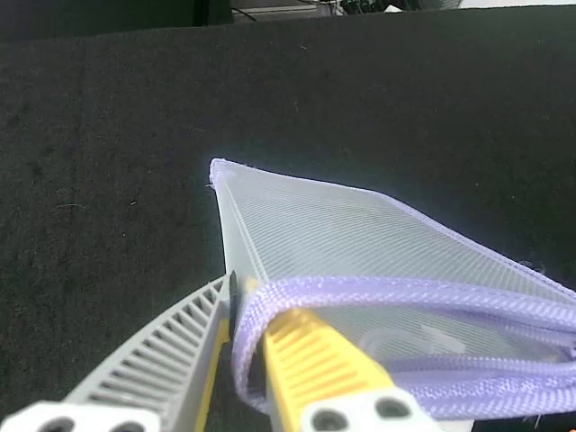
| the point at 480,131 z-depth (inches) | 12.9 |
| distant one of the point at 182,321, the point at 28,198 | point at 28,198 |
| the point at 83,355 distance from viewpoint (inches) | 9.8 |
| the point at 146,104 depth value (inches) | 13.0 |
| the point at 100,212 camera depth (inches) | 11.4 |
